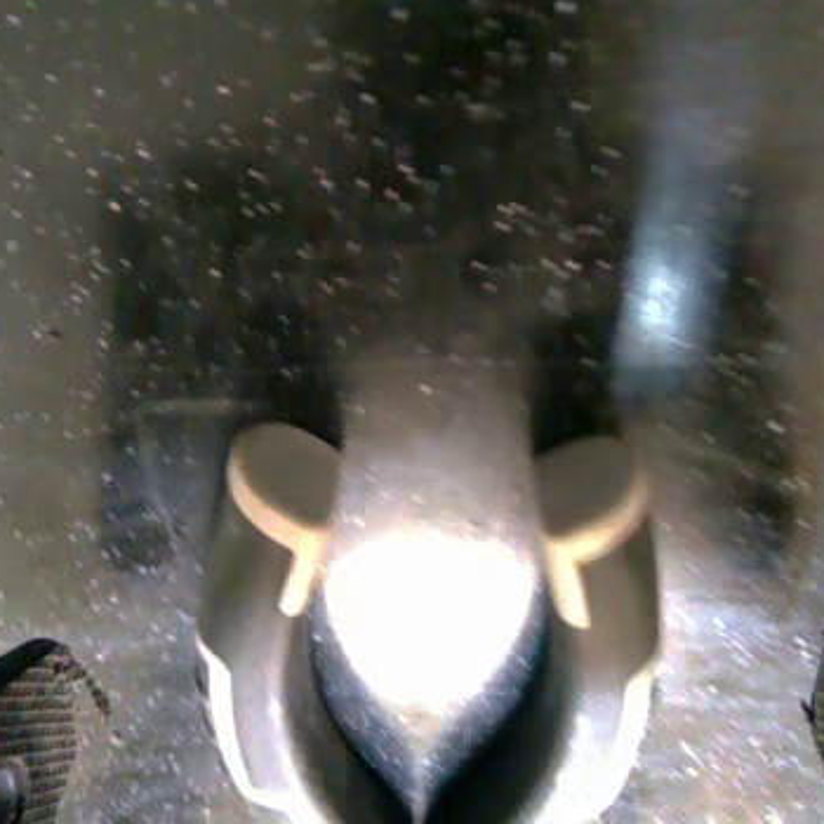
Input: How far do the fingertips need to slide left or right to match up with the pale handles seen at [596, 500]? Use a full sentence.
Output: The horizontal offset in the image from the tool tip to the pale handles seen at [596, 500] is 0.7 inches to the right.
